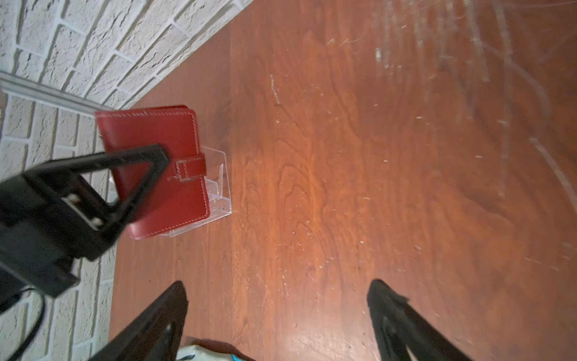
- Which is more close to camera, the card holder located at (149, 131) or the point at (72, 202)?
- The point at (72, 202).
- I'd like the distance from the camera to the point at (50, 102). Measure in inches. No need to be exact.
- About 24 inches.
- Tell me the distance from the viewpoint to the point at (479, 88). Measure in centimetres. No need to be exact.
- About 17 centimetres.
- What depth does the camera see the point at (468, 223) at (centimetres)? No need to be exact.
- About 17 centimetres.
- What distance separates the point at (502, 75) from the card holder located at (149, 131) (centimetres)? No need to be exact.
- About 30 centimetres.
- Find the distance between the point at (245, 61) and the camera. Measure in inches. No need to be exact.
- About 14 inches.
